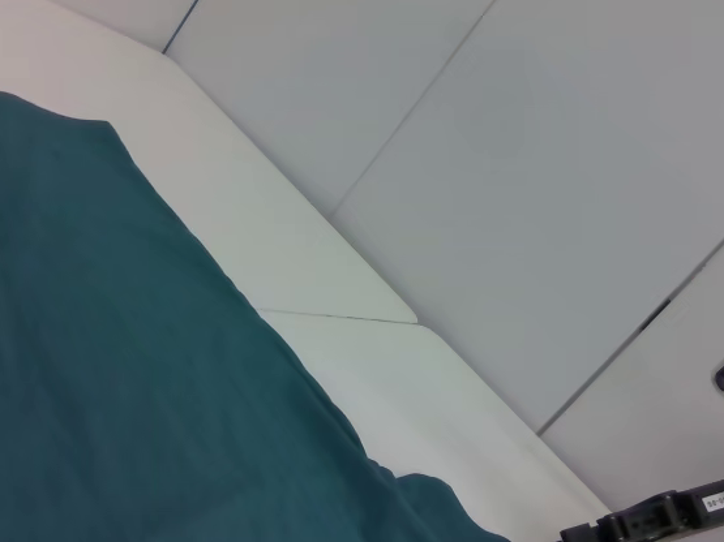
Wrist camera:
<question>How much deeper does point (251, 114) sit in the image than point (322, 343)?</question>
<answer>42.1cm, approximately.</answer>
<question>Depth estimate for point (702, 39), please.</question>
<answer>The depth is 84.0cm.</answer>
<question>From where this photo was taken, how far away is point (94, 289)?</question>
<answer>Maybe 51.2cm.</answer>
<question>What's the depth of point (112, 355) in this frame?</question>
<answer>The depth is 46.6cm.</answer>
<question>Give me the range from the camera to point (120, 220).</question>
<answer>It's 61.9cm away.</answer>
